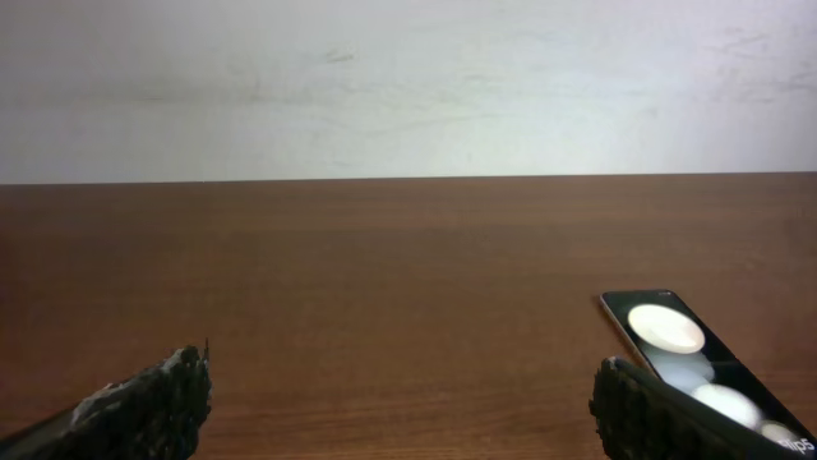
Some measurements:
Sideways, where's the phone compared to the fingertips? 21.6 centimeters to the right
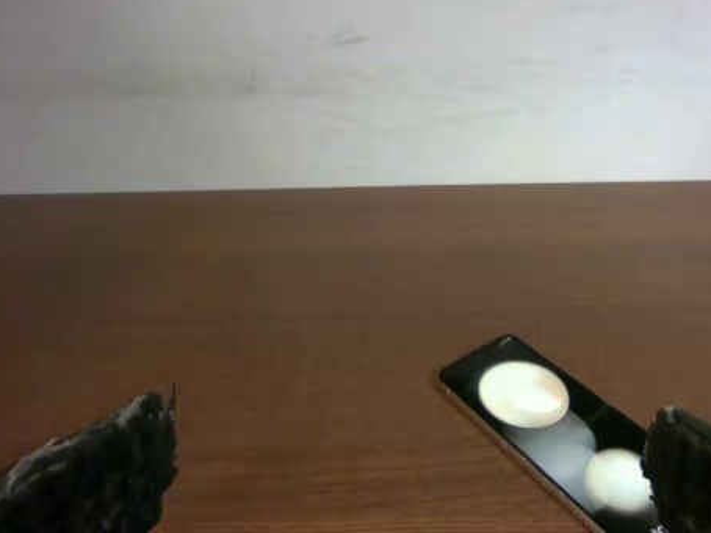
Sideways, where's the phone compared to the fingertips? 9.0 centimeters to the right
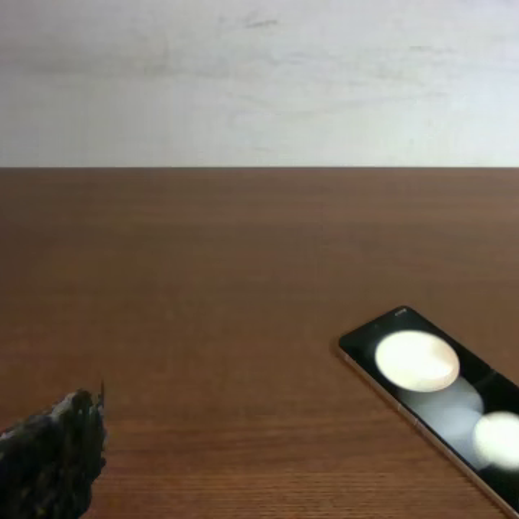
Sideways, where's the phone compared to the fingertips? 8.7 centimeters to the right
